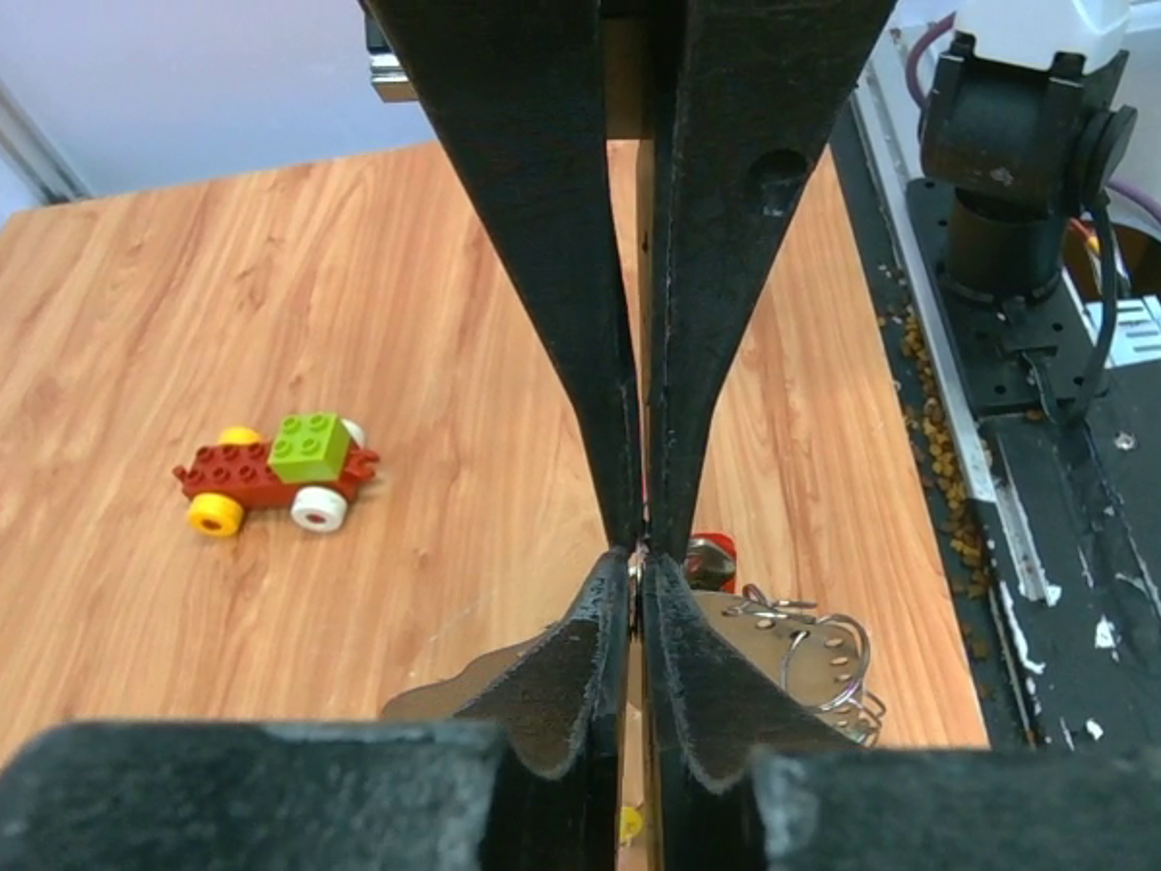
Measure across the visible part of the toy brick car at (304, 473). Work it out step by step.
Physical size: about 11.1 cm
Edge pixels: (177, 478), (373, 471)
Size in pixels = sqrt((373 - 177)^2 + (478 - 471)^2) = 196 px
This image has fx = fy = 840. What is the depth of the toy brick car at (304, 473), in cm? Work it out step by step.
Depth = focal length * physical size / size in pixels = 840 * 11.1 / 196 = 47.6 cm
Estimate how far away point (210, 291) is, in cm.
61.9
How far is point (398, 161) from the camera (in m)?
0.69
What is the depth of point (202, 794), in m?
0.03
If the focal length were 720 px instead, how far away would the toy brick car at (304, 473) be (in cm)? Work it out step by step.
Depth = focal length * physical size / size in pixels = 720 * 11.1 / 196 = 40.8 cm
